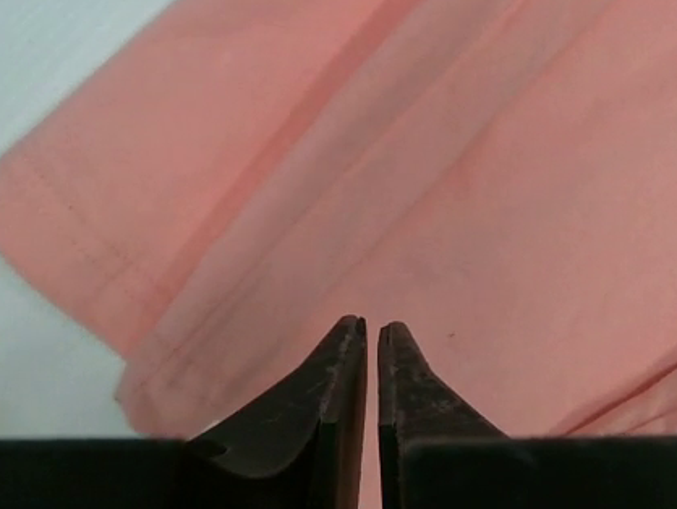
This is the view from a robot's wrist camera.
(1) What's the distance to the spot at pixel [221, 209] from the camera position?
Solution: 0.200 m.
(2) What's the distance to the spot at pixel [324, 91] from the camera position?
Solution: 0.193 m.
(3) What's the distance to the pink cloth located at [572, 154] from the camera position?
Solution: 0.197 m.
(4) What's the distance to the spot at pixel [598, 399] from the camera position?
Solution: 0.212 m.
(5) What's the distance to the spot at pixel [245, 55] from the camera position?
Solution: 0.191 m.
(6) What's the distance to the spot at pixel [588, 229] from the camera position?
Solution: 0.201 m.
